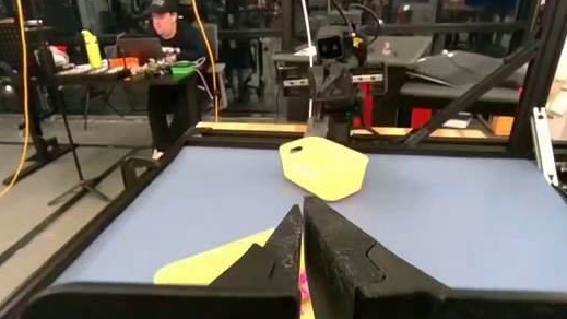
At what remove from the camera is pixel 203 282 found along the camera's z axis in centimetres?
39.1

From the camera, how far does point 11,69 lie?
6.546ft

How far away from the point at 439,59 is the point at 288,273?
4.195 feet

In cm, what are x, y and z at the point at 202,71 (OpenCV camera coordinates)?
(-55.9, -60.6, 239.2)

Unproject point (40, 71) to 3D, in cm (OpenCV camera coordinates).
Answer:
(-145.8, -52.9, 200.7)

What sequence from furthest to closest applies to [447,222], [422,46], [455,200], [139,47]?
[139,47]
[422,46]
[455,200]
[447,222]

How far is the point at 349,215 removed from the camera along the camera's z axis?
1.868 ft

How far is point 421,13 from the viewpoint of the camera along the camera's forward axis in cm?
321.5

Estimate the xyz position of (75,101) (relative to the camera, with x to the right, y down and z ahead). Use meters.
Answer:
(-2.139, -0.603, 3.480)

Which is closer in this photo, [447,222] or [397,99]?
[447,222]

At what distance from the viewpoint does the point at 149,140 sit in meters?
3.09

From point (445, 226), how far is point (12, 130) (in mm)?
4111

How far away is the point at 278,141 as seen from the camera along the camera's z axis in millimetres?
835

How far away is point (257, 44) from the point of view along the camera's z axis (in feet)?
11.25

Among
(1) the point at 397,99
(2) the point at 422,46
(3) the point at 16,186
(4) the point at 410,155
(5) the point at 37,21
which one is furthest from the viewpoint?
(3) the point at 16,186

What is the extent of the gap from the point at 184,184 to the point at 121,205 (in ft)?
0.40

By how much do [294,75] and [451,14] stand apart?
3.14m

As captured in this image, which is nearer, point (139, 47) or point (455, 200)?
point (455, 200)

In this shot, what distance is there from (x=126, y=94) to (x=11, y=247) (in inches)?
80.76

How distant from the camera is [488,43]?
3117 mm

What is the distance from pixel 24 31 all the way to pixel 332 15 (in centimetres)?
196.3

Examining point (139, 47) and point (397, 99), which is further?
point (139, 47)

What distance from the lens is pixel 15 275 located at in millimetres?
1610
